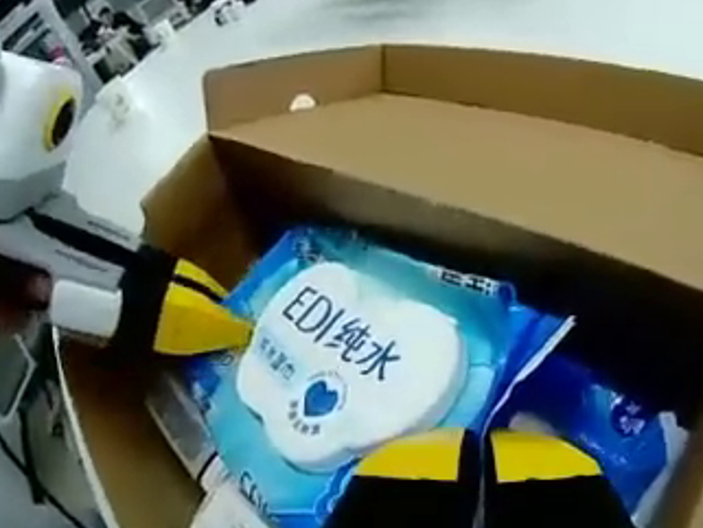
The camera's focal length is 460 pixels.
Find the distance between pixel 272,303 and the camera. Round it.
Approximately 21 cm.

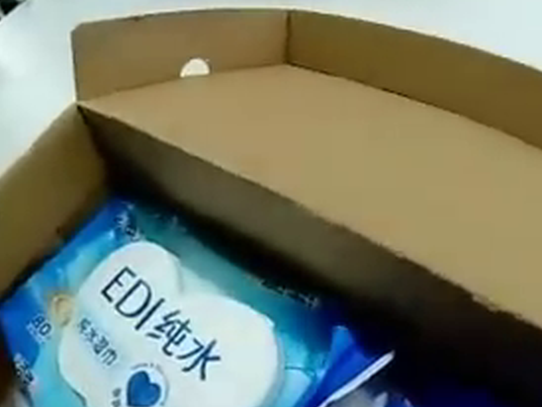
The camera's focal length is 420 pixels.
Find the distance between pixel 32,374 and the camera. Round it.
Approximately 16 cm.

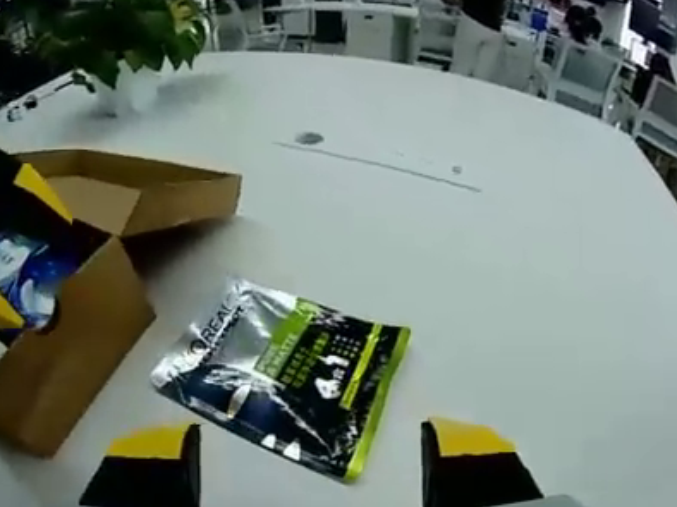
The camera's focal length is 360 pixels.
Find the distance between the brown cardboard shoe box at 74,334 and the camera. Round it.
Approximately 19 cm.

